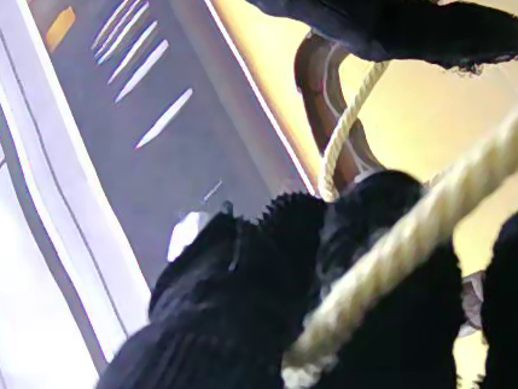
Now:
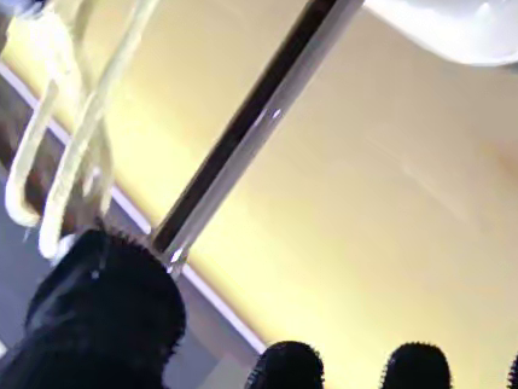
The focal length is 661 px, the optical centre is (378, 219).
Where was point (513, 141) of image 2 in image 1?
out of view
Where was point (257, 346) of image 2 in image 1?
hidden
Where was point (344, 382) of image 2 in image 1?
out of view
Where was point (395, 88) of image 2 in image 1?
out of view
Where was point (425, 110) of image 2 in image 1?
out of view
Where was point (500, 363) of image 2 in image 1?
out of view
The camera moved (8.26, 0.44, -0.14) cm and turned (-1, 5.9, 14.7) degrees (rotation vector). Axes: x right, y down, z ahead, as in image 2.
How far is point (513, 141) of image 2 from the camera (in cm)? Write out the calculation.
Same point in image 1: out of view, so can't triangulate
Estimated depth ≈ 37.4 cm
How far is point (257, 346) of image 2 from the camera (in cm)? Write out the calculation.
Same point in image 1: hidden, so can't triangulate
Estimated depth ≈ 46.6 cm
